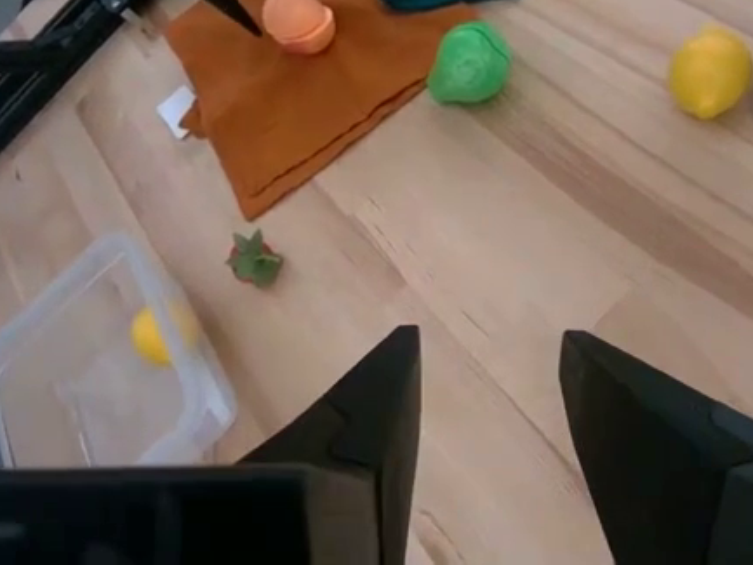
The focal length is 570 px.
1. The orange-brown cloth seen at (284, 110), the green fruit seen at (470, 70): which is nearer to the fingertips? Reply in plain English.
When the orange-brown cloth and the green fruit seen at (470, 70) are compared by distance to the fingertips, the closer is the green fruit.
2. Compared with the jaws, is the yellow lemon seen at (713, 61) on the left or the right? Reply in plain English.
To center on the yellow lemon seen at (713, 61), the arm must translate right.
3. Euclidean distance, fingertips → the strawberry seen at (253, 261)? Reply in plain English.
From the fingertips, the distance to the strawberry seen at (253, 261) comes to 31.5 cm.
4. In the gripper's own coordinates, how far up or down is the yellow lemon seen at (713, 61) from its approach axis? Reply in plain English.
According to the wrist camera, the yellow lemon seen at (713, 61) sits relative to the claw's center line at 4.9 cm up.
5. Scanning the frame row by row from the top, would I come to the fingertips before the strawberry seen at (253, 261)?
No.
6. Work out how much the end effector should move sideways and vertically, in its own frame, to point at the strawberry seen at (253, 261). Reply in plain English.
In the end effector's frame, pointing the fingers straight at the strawberry seen at (253, 261) calls for a shift of 13.3 cm left and 8.5 cm down.
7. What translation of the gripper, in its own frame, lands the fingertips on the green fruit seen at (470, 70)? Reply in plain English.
Using the gripper's own axes, the move from the fingertips to the green fruit seen at (470, 70) is 1.6 cm right, 4.1 cm up and 28.9 cm forward.
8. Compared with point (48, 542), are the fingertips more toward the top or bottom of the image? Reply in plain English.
The fingertips are closer to the top edge than point (48, 542).
